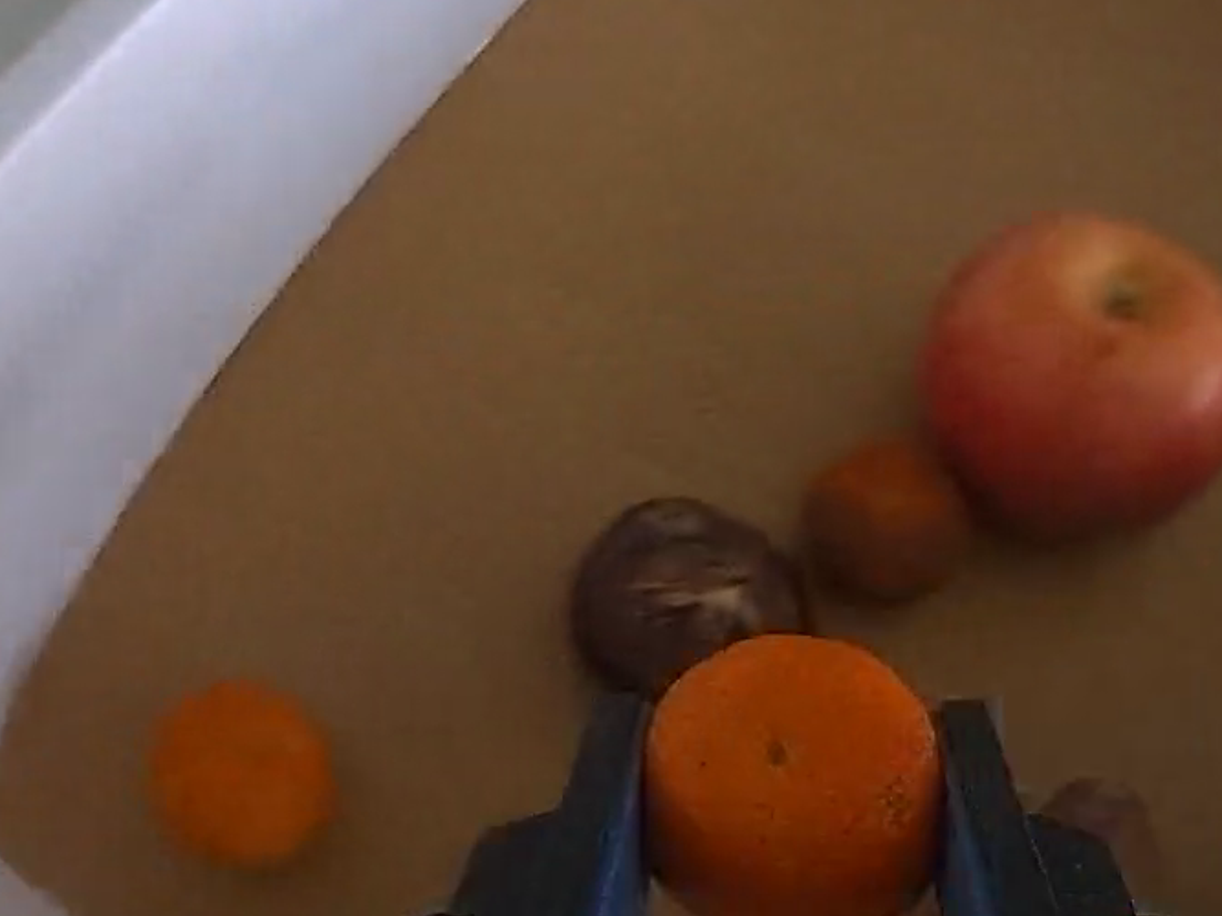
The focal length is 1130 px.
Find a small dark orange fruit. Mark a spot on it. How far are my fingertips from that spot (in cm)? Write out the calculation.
Where the fingertips would meet: at (780, 734), depth ≈ 13.1 cm
Small dark orange fruit: at (885, 519), depth ≈ 20.8 cm
Ahead = object depth − fingertip depth = 20.8 − 13.1 = 7.7 cm
Right of the fingertips ≈ 1.9 cm
Down from the fingertips ≈ -2.0 cm
Straight-line distance = √(ahead² + right² + down²) = √(7.7² + 1.9² + (-2.0)²) = 8.2 cm
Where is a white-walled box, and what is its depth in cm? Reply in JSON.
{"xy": [66, 327], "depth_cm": 16.5}
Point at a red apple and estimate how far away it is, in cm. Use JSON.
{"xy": [1087, 372], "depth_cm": 19.7}
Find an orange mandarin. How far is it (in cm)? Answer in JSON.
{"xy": [790, 834], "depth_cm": 9.7}
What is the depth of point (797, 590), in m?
0.201
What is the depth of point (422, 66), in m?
0.246
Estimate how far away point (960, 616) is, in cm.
22.0
